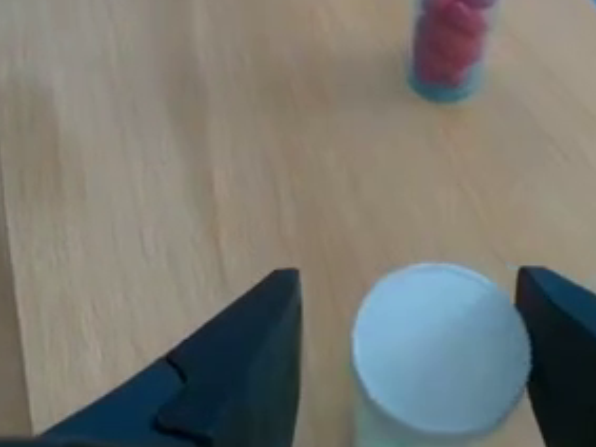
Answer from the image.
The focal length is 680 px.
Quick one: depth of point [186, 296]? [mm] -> ~172 mm
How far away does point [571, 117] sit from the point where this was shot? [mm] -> ~197 mm
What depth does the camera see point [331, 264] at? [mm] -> ~174 mm
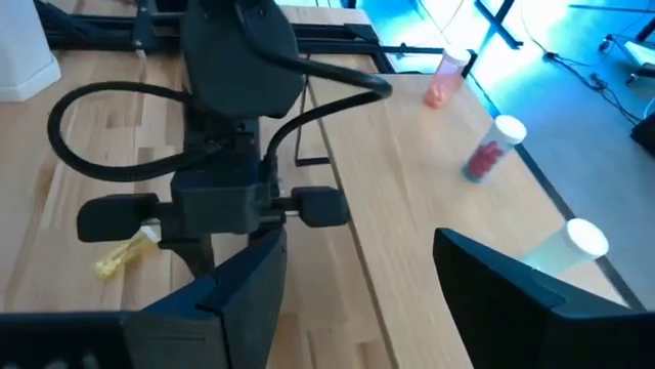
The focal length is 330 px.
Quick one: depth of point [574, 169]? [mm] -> ~1868 mm
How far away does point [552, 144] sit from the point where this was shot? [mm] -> ~1973 mm
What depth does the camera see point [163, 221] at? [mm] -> ~237 mm
